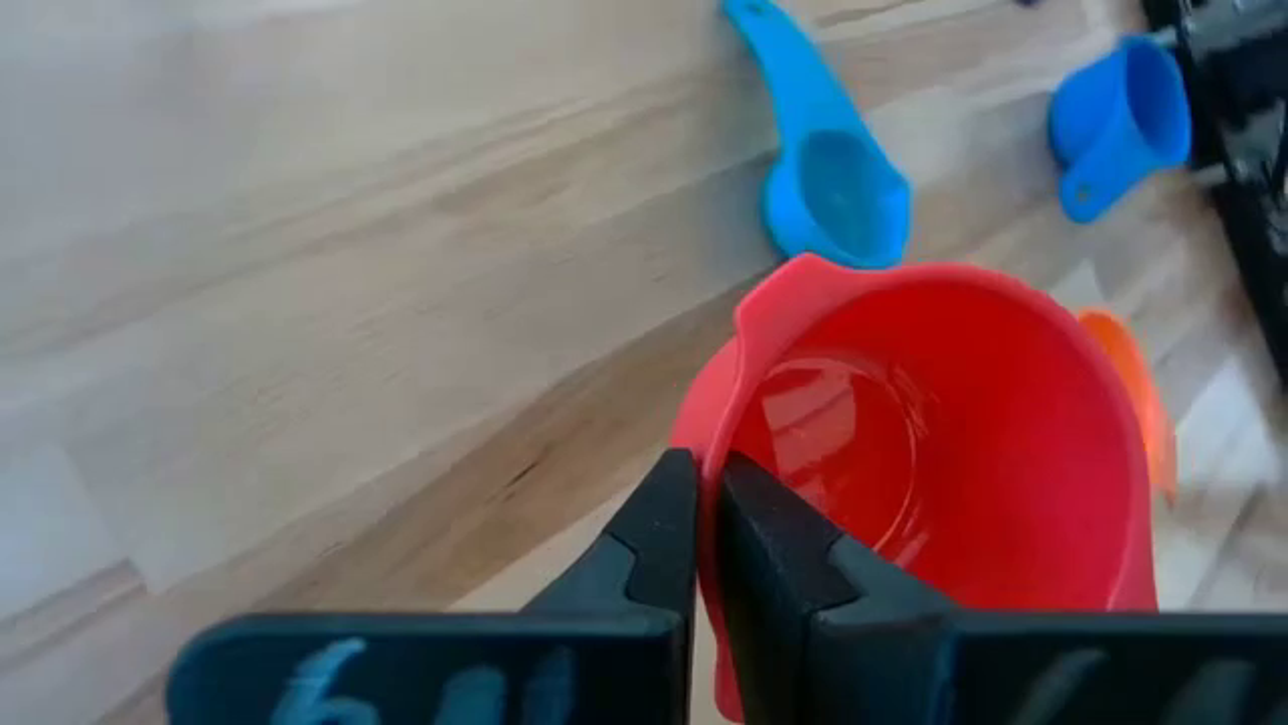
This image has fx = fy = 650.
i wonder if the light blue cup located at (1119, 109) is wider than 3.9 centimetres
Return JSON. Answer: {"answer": true}
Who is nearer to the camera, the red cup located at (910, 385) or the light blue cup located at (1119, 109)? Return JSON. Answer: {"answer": "red cup"}
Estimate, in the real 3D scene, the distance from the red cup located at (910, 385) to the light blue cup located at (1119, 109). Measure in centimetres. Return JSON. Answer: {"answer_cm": 32.4}
